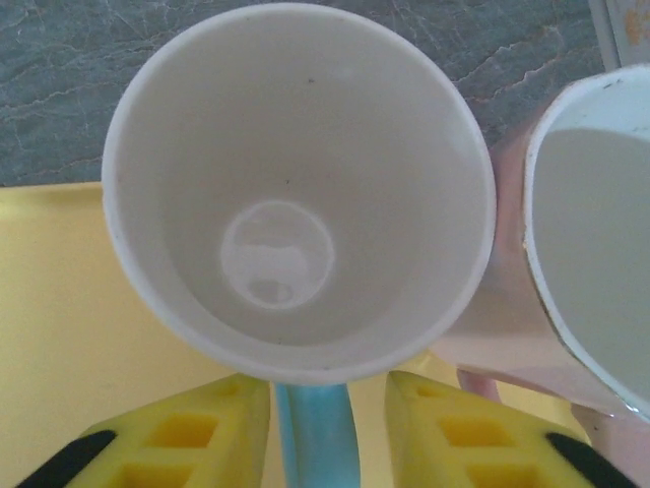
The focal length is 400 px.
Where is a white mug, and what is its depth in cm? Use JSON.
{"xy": [299, 178], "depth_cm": 14.4}
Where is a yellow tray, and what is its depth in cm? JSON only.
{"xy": [86, 356], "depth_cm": 15.7}
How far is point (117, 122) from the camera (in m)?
0.079
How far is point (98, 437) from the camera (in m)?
0.062
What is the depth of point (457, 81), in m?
0.229
